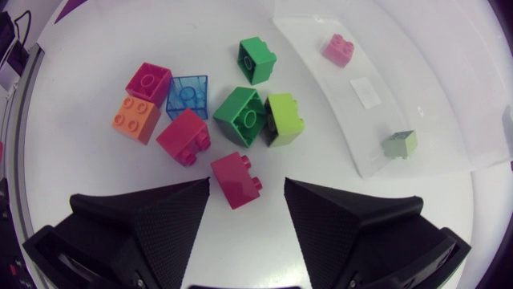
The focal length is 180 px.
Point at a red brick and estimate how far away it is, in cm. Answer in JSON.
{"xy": [236, 179], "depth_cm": 10.9}
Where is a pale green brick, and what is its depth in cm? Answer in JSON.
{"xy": [399, 144], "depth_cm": 14.3}
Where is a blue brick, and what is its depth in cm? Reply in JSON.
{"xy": [187, 95], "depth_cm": 13.5}
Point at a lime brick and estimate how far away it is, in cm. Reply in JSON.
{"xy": [284, 119], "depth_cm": 12.6}
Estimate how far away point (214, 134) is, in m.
0.149
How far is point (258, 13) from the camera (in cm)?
21.2
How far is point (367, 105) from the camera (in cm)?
18.2
